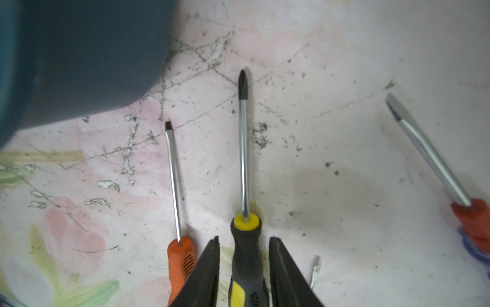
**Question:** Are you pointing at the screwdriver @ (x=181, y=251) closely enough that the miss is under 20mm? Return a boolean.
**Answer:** false

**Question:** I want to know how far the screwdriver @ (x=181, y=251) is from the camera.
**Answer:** 109mm

